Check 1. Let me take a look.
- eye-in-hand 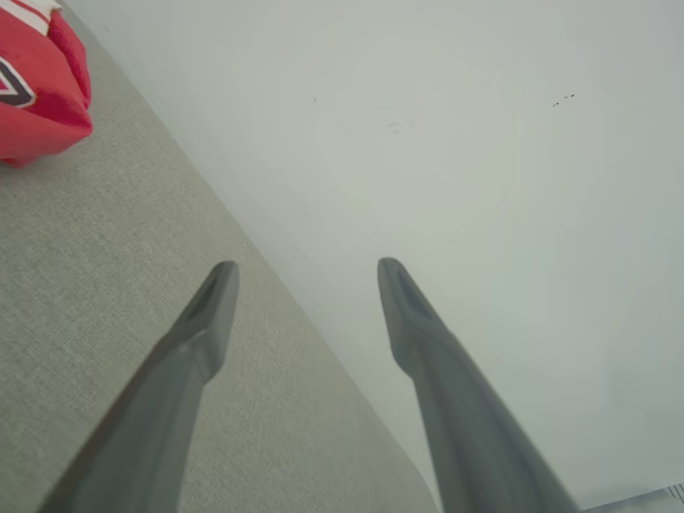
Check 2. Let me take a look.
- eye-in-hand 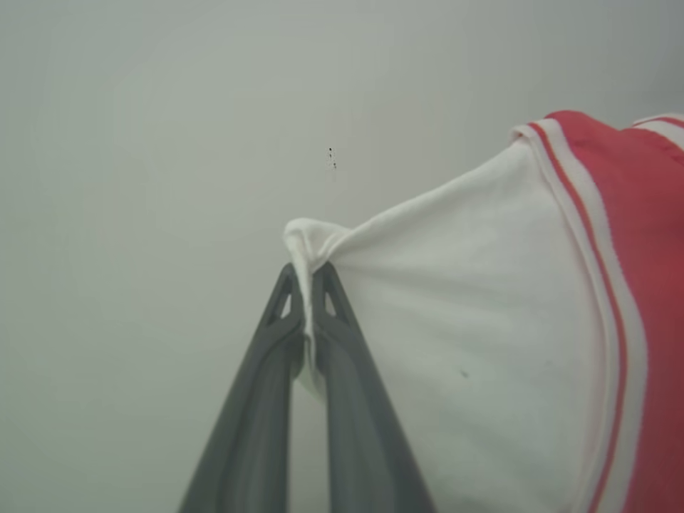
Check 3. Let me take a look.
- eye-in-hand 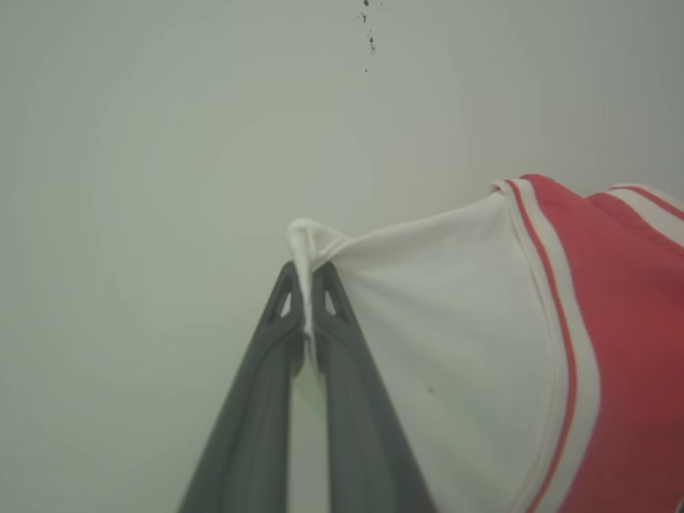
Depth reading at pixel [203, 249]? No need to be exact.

About 250 millimeters

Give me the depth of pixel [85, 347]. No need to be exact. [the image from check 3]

About 248 millimeters

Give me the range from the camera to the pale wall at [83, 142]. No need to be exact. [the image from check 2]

About 496 millimeters

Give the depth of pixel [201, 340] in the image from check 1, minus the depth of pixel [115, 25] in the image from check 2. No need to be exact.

-413 millimeters

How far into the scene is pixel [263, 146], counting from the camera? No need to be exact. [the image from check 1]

About 586 millimeters

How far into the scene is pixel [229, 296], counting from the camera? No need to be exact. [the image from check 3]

About 257 millimeters

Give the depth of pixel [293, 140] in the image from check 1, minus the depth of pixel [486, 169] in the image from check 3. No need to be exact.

313 millimeters

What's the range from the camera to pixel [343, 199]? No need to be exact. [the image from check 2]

About 576 millimeters

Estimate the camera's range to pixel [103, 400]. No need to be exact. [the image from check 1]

About 188 millimeters

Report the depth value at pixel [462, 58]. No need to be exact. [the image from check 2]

About 592 millimeters

